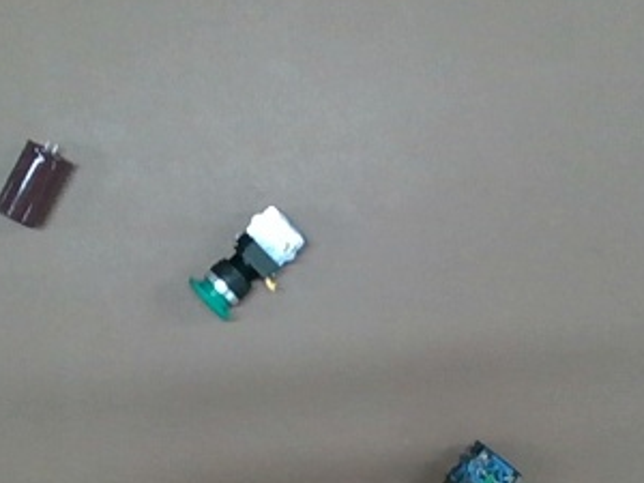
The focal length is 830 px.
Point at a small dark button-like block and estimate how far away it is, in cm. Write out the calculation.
Position in the image: (41, 172)
Edges: (16, 219), (56, 146)
Apparent size = sqrt((56 - 16)**2 + (219 - 146)**2) = 83 px
Real size ~ 5.5 cm
Distance from the camera = focal length * real size / apparent size = 830 * 5.5 / 83 = 55.0 cm
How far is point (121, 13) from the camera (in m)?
0.549
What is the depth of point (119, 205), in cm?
56.6
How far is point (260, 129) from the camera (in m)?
0.559
